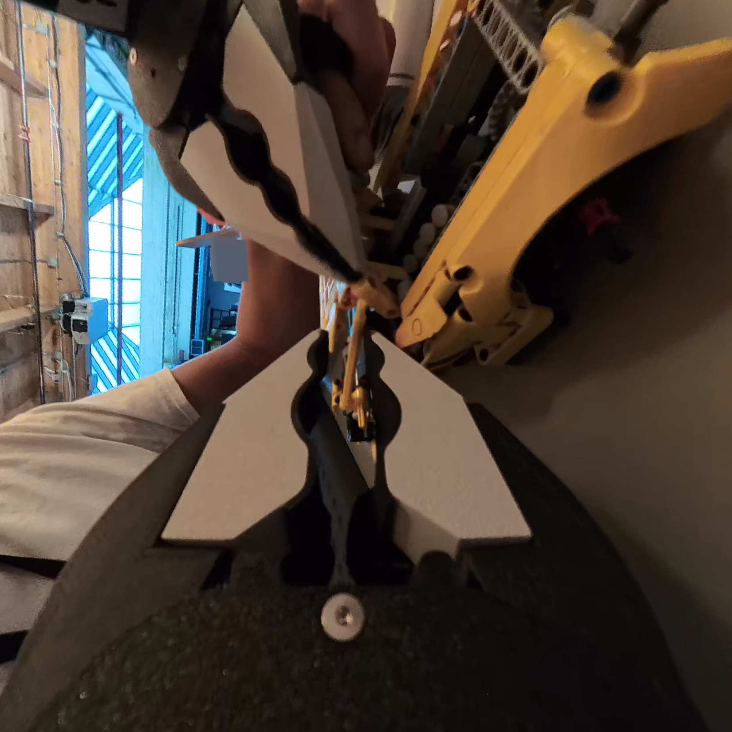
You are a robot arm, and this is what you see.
point 164,46/point 7,615 farther from lens: point 7,615
point 614,342 distance from viewpoint (millimeters): 110
3D dist point 9,604 to point 614,342 (millimeters): 395
point 17,160 z distance from camera (millimeters): 3883
deeper object, point 514,354 vs point 9,604: point 9,604
point 77,474 distance from lens (millimeters): 316
Euclidean point 7,615–point 514,354 (millimeters): 369
